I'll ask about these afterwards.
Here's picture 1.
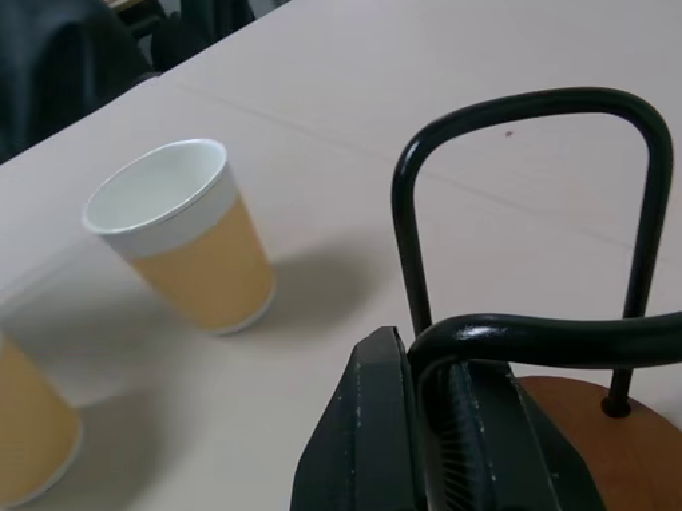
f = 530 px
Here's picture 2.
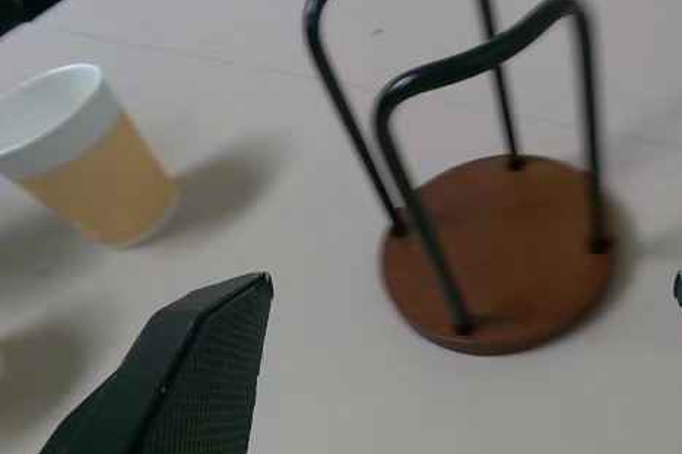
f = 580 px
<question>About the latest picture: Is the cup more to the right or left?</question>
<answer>left</answer>
